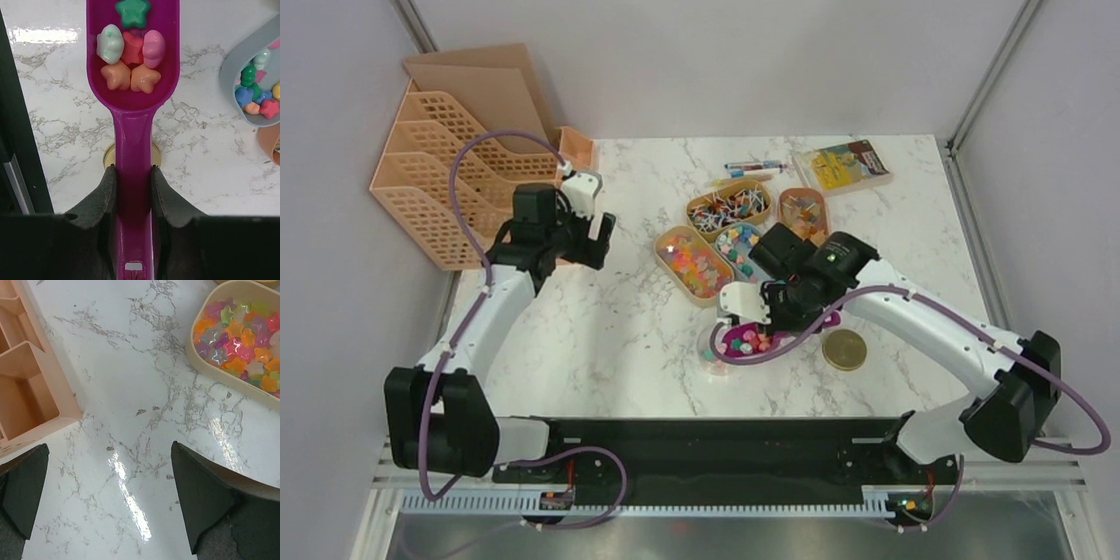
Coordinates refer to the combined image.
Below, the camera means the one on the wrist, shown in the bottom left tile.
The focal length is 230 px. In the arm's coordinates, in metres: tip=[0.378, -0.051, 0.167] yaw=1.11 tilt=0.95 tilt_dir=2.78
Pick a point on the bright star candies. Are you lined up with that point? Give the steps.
Bright star candies: at (248, 338)
Spot straight below the gripper: (127, 441)
Error right in the image: about 0.147 m
Error up in the image: about 0.121 m
Image right, in the arm's axes = (cos(yaw), sin(yaw)) = (cos(1.11), sin(1.11)) = (0.445, 0.896)
Image up, in the arm's axes = (-sin(yaw), cos(yaw)) = (-0.896, 0.445)
Move = error right * image right + error up * image up = 0.147 * (0.445, 0.896) + 0.121 * (-0.896, 0.445) = (-0.043, 0.186) m
New position = tip + move = (0.378, -0.051) + (-0.043, 0.186) = (0.335, 0.135) m
Length of the move = sqrt((-0.043)^2 + 0.186^2) = 0.191 m
Lined up (within 0.02 m)? 0.191 >= 0.02, so no
